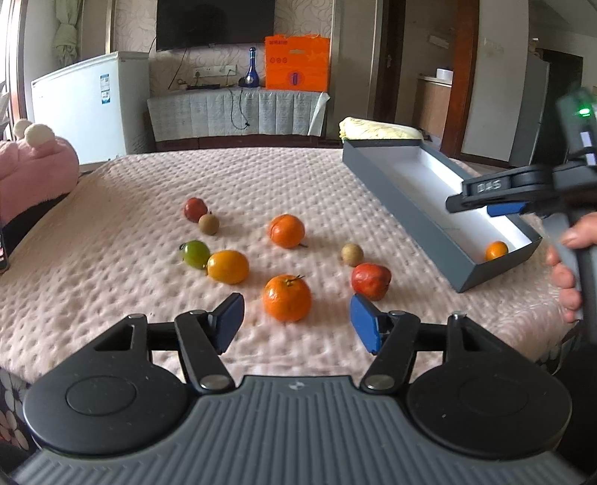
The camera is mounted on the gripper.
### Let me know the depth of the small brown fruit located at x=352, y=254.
The small brown fruit located at x=352, y=254 sits about 28.2 cm away.

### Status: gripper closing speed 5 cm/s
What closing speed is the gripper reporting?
The gripper is reporting a closing speed of 5 cm/s.

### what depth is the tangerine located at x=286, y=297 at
Somewhere near 21.2 cm.

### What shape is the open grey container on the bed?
Rectangular, with low sides

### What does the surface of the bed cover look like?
It has a quilted, bumpy texture all over.

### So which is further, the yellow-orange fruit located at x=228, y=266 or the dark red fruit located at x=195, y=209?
It would be the dark red fruit.

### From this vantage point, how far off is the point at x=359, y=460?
The depth is 3.7 cm.

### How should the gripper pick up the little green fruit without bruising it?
Gently, with a light squeeze

